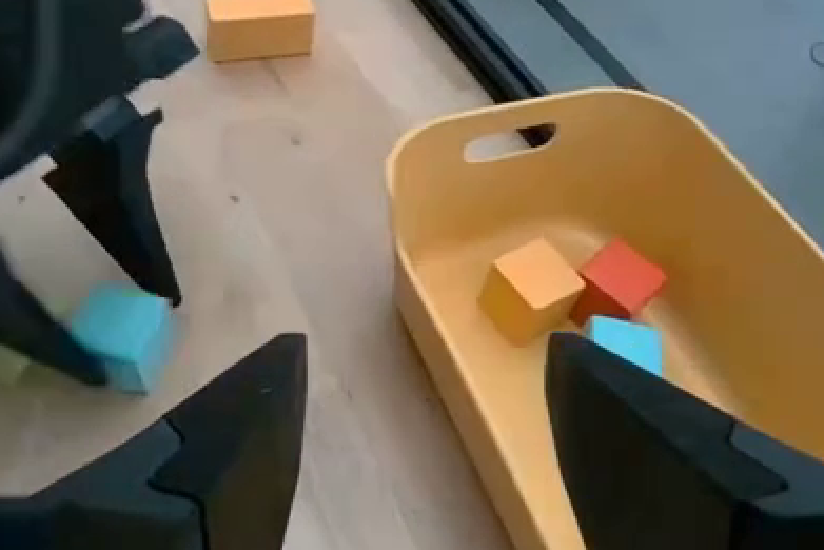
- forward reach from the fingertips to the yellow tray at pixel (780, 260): 14.8 cm
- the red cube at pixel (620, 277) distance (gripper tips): 21.1 cm
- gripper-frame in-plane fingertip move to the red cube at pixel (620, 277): right 10.1 cm, down 6.1 cm
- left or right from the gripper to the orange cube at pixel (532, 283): right
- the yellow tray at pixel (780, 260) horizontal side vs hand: right
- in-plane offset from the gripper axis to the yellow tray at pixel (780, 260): right 15.1 cm, down 4.2 cm
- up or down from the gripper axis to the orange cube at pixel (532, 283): down
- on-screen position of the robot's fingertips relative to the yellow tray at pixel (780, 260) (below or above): below
